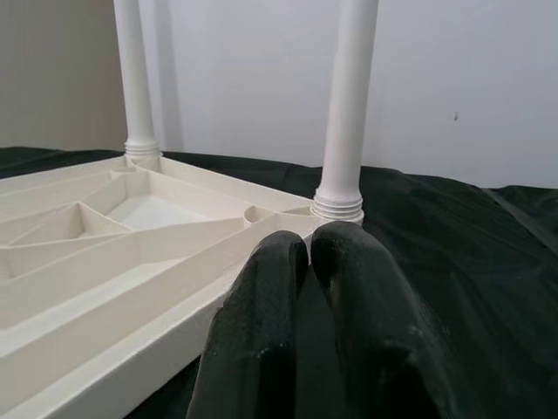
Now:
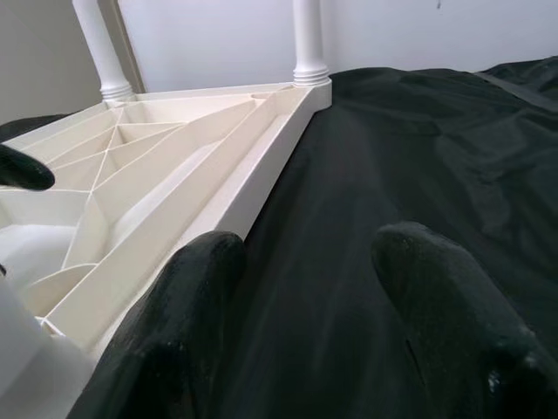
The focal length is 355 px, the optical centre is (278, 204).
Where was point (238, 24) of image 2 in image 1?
[253, 97]
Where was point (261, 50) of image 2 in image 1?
[271, 126]
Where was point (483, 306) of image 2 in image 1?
on the gripper
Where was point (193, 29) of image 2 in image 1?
[207, 93]
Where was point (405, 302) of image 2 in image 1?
on the gripper
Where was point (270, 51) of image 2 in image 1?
[281, 128]
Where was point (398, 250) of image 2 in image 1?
on the gripper
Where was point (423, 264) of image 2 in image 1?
on the gripper
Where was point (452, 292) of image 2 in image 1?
on the gripper
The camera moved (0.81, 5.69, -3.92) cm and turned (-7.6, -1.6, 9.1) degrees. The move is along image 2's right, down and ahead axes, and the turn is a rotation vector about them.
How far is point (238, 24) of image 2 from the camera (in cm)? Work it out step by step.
Same point in image 1: (253, 97)
Lens distortion: small
With the camera's turn undone = (253, 97) rotated by (7.6, 1.6, -9.1) degrees = (241, 49)
Parallax in y = 49 - 24 = 25 px
Pixels from centre = 49 - 204 = -155 px
Depth = (focal length * move down - pixels from centre * move ahead) / parallax = (355 * 5.69 - (-155) * (-3.92)) / 25 = (2019.95 - 607.6) / 25 = 1412.35 / 25 = 56.5 cm
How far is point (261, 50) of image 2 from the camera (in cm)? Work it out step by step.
Same point in image 1: (271, 126)
Lens distortion: small
With the camera's turn undone = (271, 126) rotated by (7.6, 1.6, -9.1) degrees = (264, 77)
Parallax in y = 77 - 50 = 27 px
Pixels from centre = 77 - 204 = -127 px
Depth = (focal length * move down - pixels from centre * move ahead) / parallax = (355 * 5.69 - (-127) * (-3.92)) / 27 = (2019.95 - 497.84) / 27 = 1522.11 / 27 = 56.4 cm
